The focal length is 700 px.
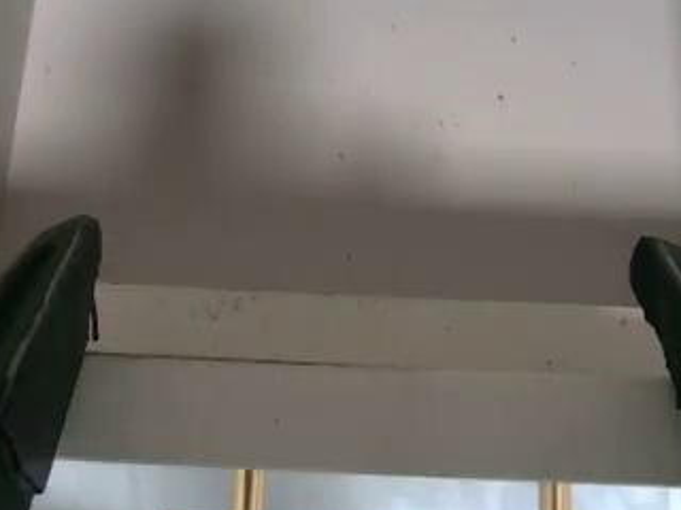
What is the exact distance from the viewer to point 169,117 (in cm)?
30.5

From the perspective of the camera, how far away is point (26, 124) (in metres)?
0.298

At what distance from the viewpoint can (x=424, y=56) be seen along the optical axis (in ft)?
1.040

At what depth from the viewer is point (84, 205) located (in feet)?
0.958

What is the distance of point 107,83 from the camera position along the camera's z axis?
30.8cm

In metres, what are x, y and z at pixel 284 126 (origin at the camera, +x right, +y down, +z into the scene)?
(-0.025, -0.056, 0.305)

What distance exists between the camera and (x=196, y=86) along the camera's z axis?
31.1cm

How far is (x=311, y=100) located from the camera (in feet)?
1.016

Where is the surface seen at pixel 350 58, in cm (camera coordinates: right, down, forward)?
(0.4, -8.9, 31.6)

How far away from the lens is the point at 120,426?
0.427ft

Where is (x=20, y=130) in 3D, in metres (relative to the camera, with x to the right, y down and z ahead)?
(-0.138, -0.054, 0.297)

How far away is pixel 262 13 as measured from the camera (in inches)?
12.69
